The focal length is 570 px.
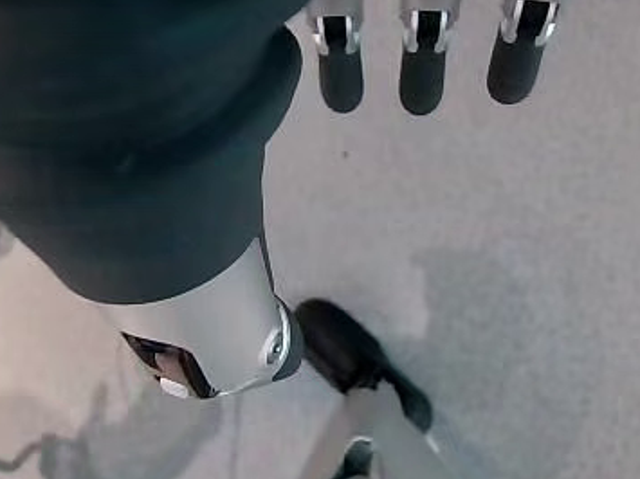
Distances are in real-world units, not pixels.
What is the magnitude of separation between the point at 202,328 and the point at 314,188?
0.560 meters

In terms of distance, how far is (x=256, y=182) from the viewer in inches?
4.58

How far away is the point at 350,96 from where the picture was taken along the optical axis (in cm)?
19.6

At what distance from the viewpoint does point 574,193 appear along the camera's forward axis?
638mm

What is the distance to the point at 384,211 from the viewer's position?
68.0 centimetres

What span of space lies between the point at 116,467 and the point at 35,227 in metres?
0.675

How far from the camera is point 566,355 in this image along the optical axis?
61.1 cm

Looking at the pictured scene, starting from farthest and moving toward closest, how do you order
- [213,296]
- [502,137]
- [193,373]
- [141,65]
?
1. [502,137]
2. [193,373]
3. [213,296]
4. [141,65]

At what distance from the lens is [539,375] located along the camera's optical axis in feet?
2.012

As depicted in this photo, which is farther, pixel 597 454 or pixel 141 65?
pixel 597 454

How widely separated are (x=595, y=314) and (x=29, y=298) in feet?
2.246

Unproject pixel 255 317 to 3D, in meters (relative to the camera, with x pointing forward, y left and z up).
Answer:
(0.169, 0.019, -0.023)

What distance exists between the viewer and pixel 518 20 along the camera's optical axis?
6.05 inches

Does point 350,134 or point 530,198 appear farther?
point 350,134

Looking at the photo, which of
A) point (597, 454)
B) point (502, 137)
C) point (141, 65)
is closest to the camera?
point (141, 65)

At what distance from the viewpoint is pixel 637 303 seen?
60.5 centimetres

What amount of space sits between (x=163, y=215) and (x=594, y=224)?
2.054 ft

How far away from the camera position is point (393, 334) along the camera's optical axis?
2.141 ft

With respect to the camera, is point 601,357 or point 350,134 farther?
point 350,134

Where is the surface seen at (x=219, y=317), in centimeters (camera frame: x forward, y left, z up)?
(15.2, 2.6, -2.0)

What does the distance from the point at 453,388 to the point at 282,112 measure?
0.579 m

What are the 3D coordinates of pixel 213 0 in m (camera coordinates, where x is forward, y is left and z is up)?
(0.072, 0.013, 0.030)

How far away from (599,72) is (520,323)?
0.315 metres
